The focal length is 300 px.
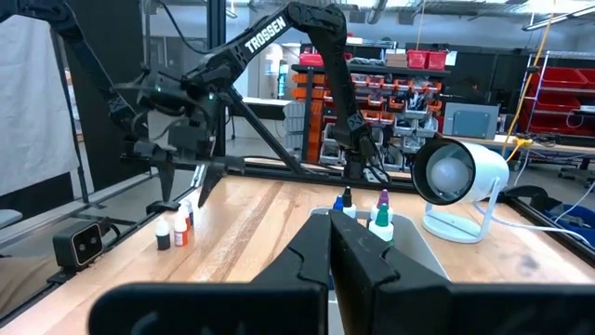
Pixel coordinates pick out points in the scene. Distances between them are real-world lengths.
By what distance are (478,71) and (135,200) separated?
4.138m

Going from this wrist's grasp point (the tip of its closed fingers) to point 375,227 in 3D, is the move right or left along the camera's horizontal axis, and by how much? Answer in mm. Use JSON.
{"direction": "right", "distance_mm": 76}

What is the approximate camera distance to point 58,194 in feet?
7.122

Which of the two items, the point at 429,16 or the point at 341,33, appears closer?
the point at 341,33

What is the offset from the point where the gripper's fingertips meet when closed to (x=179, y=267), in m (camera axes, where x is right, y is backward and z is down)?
(-0.172, -0.299, 0.115)

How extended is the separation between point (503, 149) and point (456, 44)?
260.9 centimetres

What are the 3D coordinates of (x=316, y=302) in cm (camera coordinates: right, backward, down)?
(0.2, -3.5, 1.6)

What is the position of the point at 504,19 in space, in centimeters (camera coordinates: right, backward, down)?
(267.7, -390.0, -195.4)

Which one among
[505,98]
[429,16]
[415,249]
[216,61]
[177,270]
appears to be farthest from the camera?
[429,16]

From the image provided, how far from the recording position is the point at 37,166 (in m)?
1.993

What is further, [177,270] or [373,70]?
[373,70]

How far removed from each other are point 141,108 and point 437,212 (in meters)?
0.585

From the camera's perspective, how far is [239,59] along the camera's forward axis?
1.772 feet

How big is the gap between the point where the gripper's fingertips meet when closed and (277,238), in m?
0.404

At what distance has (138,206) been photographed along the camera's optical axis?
94.24 inches

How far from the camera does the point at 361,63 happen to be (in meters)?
2.245

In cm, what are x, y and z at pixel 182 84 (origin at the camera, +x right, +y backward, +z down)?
(-19.3, -49.9, -14.1)

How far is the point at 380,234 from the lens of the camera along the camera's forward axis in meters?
0.338

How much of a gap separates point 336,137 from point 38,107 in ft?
7.255

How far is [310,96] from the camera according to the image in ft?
8.635

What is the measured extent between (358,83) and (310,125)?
2.067 ft

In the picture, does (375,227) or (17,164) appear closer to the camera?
(375,227)

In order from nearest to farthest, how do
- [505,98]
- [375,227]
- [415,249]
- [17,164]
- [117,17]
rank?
[375,227] < [415,249] < [17,164] < [117,17] < [505,98]

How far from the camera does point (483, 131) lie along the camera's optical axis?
2.129 m

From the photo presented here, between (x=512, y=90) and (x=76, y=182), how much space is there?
15.561 feet

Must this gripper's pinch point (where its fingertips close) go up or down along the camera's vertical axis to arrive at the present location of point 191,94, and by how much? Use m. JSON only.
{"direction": "up", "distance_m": 0.146}

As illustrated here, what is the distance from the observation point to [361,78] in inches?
89.49
